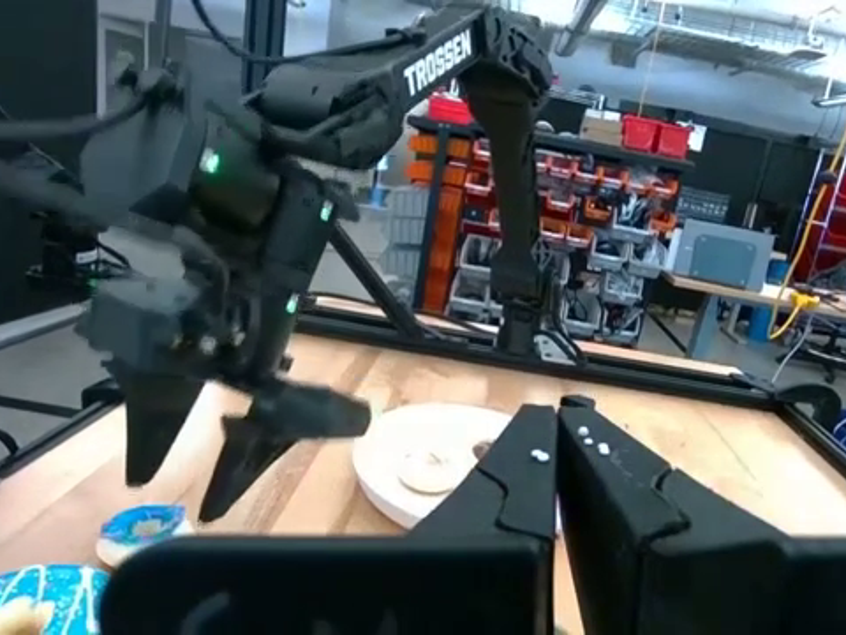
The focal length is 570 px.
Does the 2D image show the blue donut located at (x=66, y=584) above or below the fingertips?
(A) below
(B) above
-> (A)
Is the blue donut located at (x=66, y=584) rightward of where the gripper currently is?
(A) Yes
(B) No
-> (B)
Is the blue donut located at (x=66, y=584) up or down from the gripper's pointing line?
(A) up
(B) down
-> (B)
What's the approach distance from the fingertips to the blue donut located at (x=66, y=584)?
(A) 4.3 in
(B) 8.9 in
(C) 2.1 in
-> (A)
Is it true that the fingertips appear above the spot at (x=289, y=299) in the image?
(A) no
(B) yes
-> (A)
